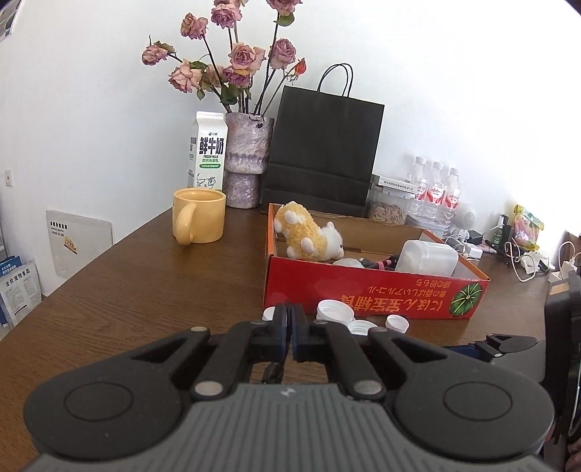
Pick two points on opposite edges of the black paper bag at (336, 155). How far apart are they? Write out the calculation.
Physical span ~ 25.7 cm
Edges: (269, 145), (374, 161)
Apparent span = sqrt((374 - 269)**2 + (161 - 145)**2) = 106 px
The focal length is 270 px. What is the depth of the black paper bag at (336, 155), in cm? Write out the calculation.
Depth = focal length * physical span / apparent span = 270 * 25.7 / 106 = 65.5 cm
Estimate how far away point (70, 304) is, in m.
0.235
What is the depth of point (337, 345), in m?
0.081
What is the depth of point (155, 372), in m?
0.059
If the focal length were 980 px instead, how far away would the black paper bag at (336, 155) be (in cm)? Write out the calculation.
Depth = focal length * physical span / apparent span = 980 * 25.7 / 106 = 237.6 cm
